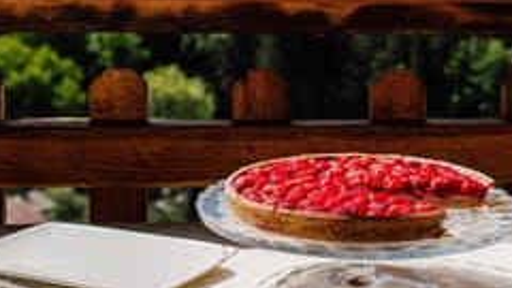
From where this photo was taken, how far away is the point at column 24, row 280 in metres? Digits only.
1.42
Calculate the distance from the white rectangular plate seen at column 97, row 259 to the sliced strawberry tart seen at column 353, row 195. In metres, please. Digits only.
0.25
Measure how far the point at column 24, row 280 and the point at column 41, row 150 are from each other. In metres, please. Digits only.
0.61
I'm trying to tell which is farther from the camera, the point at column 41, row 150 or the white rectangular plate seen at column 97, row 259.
point at column 41, row 150
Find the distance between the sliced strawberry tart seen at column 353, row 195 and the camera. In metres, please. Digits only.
1.45
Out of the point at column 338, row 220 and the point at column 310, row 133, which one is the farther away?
point at column 310, row 133
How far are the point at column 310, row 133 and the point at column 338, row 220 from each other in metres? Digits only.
0.67
